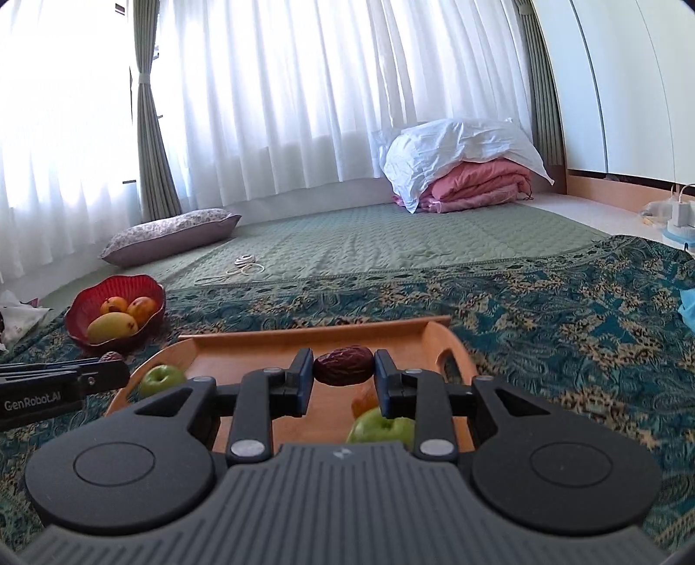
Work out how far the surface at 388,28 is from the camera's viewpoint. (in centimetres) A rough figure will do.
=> 134
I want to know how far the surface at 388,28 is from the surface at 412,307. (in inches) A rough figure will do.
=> 64
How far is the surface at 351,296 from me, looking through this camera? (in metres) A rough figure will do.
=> 0.54
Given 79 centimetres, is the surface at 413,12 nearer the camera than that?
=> No.
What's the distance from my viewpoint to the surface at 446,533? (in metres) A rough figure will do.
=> 0.04
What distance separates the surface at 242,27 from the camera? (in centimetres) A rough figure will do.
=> 136
